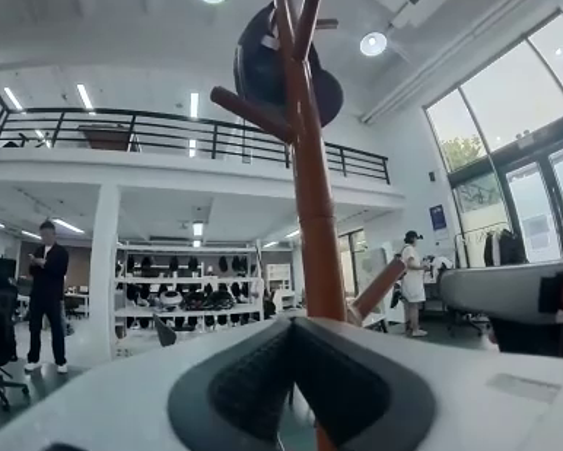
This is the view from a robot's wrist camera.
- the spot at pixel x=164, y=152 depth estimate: 3.2m
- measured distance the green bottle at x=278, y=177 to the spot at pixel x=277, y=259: not in this picture
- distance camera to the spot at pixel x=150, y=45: 3.0m
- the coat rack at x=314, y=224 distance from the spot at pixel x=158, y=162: 3.2m
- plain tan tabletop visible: no
